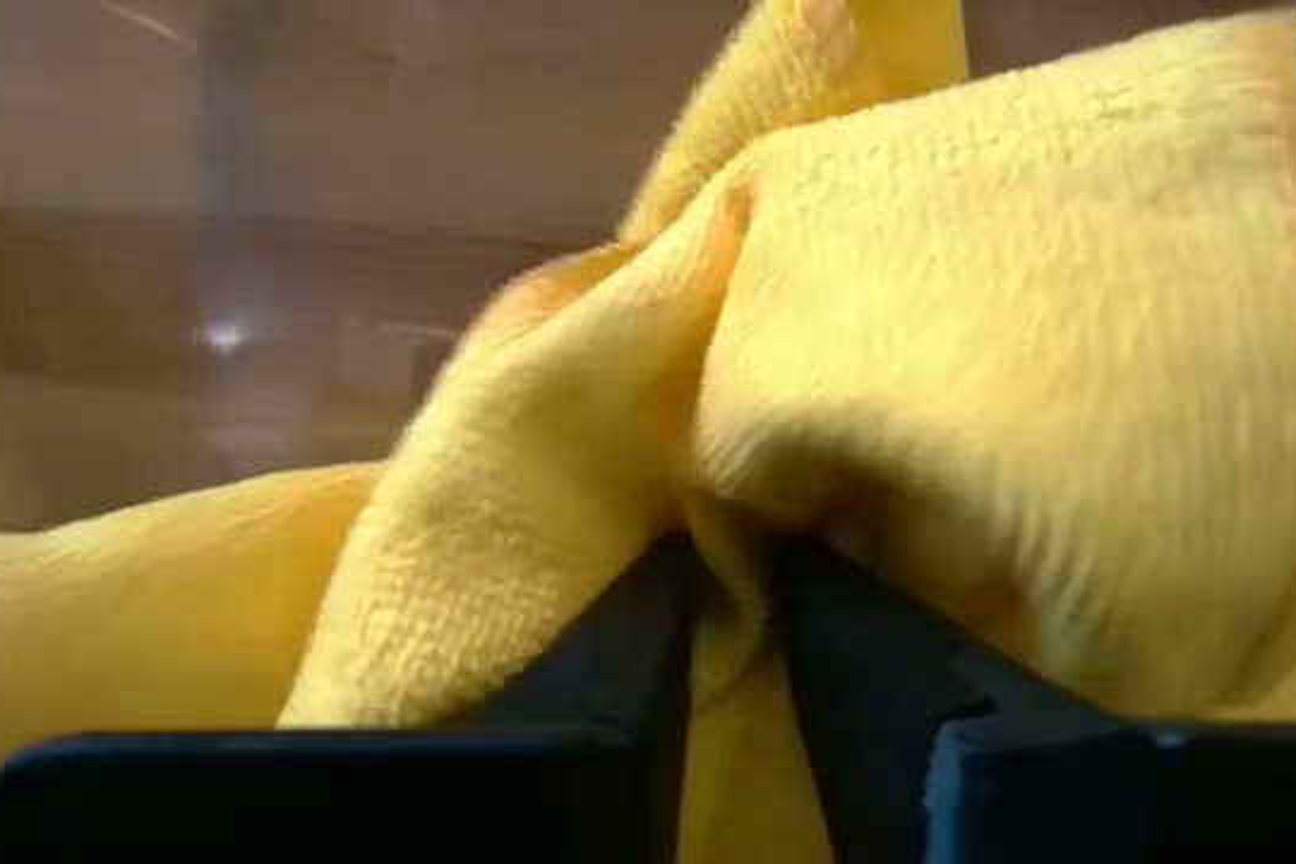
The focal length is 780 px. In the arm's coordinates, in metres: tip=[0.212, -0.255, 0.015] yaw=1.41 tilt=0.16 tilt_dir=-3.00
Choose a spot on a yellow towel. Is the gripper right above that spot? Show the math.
Yellow towel: pixel (728, 519)
Where the gripper would land: (746, 565)
Gap right in the picture: about -0.003 m
Gap up in the picture: about 0.010 m
Picture right, in the arm's axes = (cos(yaw), sin(yaw)) = (cos(1.41), sin(1.41)) = (0.160, 0.987)
Picture up, in the arm's axes = (-sin(yaw), cos(yaw)) = (-0.987, 0.160)
Move = gap right * picture right + gap up * picture up = -0.003 * (0.160, 0.987) + 0.010 * (-0.987, 0.160) = (-0.010, -0.001) m
Target = tip + move = (0.212, -0.255) + (-0.010, -0.001) = (0.202, -0.256) m
Distance to move = sqrt((-0.010)^2 + (-0.001)^2) = 0.010 m
Lined up (within 0.02 m)? 0.010 < 0.02, so yes
